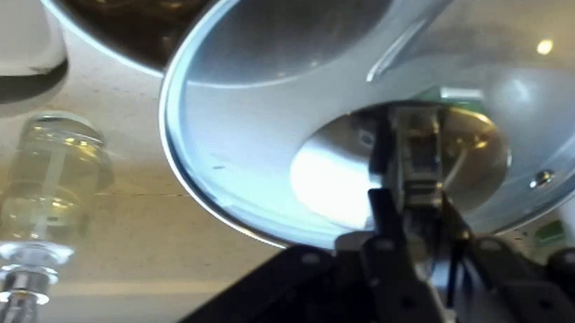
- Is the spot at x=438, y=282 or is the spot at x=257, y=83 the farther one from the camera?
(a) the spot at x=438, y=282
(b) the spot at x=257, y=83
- b
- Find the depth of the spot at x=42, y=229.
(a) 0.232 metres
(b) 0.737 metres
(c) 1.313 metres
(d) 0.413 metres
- d
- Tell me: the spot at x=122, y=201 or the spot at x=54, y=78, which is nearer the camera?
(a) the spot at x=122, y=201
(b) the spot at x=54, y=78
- b
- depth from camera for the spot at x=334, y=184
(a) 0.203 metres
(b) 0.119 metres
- a
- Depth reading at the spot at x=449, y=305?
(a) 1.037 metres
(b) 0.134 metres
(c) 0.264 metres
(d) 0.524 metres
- b
